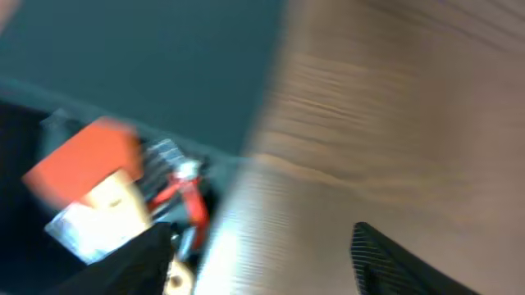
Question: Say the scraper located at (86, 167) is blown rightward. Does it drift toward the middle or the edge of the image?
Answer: the middle

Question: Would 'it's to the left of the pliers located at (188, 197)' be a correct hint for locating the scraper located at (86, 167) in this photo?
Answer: yes

